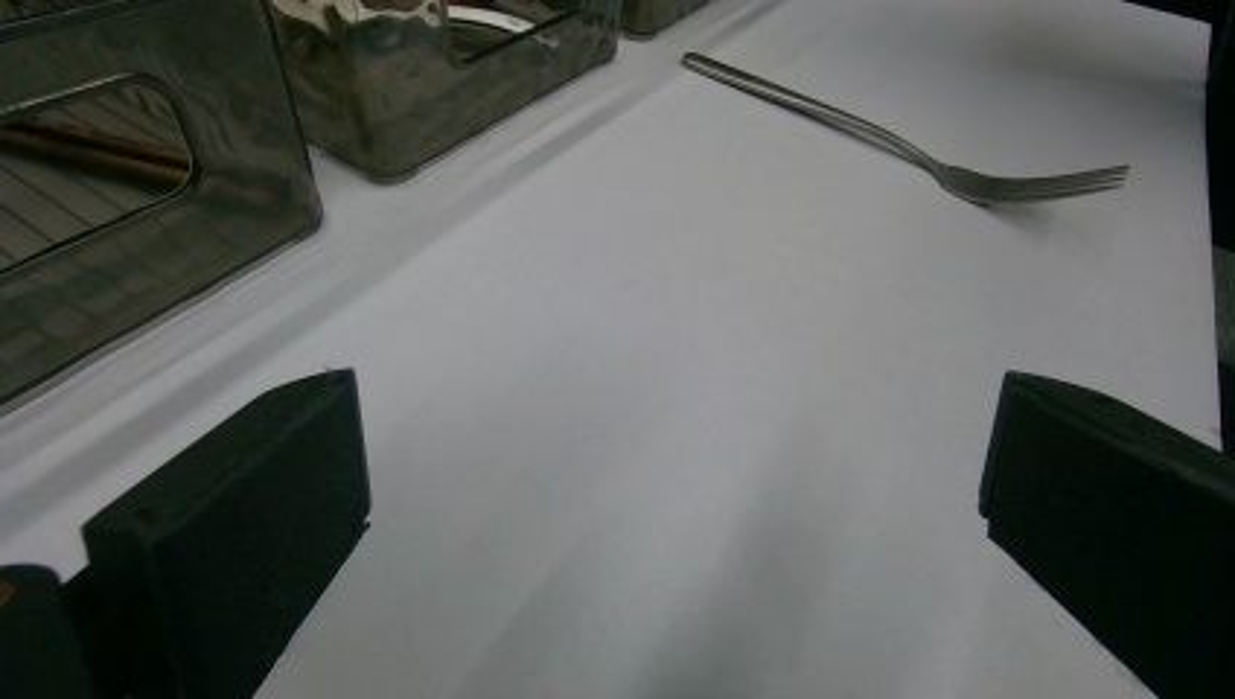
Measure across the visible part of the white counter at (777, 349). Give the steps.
Actual size ≈ 33.8 cm
Edges: (117, 349), (1213, 349)
Size in pixels = 1213 - 117 = 1096 px
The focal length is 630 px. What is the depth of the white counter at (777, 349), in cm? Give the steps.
Distance = focal length * actual size / size in pixels = 630 * 33.8 / 1096 = 19.4 cm
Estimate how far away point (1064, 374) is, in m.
0.199
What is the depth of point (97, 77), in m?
0.133
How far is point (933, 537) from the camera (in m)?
0.157
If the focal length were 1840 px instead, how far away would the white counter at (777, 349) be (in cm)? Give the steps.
Distance = focal length * actual size / size in pixels = 1840 * 33.8 / 1096 = 56.7 cm
